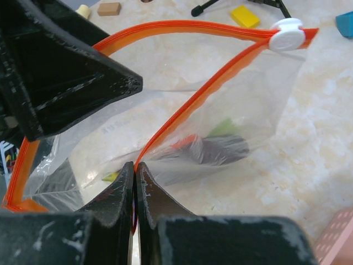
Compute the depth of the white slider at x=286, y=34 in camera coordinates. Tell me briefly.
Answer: The estimated depth of the white slider at x=286, y=34 from the camera is 12.0 centimetres.
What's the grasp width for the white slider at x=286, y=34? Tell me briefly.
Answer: The true width of the white slider at x=286, y=34 is 1.5 centimetres.
